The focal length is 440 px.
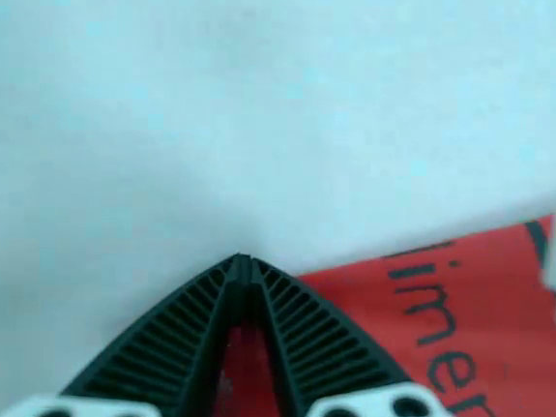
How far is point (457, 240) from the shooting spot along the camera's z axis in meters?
0.129

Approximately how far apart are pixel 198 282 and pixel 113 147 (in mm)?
44

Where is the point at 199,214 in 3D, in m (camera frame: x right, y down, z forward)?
(-0.022, 0.002, 0.124)

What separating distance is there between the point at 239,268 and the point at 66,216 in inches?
2.02

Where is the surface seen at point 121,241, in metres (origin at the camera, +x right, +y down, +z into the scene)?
(-0.045, 0.009, 0.125)

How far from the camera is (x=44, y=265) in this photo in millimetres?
127

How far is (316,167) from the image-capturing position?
0.398 ft

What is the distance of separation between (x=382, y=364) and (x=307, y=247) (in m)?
0.046

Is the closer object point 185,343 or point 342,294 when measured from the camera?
point 185,343

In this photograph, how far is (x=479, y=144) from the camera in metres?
0.120

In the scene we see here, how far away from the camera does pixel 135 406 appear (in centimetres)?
7.4

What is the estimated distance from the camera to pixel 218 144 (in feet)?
0.390

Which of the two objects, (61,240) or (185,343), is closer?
(185,343)

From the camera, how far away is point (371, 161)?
0.397 ft

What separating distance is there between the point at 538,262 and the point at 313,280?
2.58 inches

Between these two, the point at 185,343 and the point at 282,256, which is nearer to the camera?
the point at 185,343

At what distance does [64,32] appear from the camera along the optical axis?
0.364 feet

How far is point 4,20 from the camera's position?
11.0cm

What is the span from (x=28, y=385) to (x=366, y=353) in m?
0.110

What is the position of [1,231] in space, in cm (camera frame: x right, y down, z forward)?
(-7.9, 0.7, 12.4)

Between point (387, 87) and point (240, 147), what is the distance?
1.66 inches
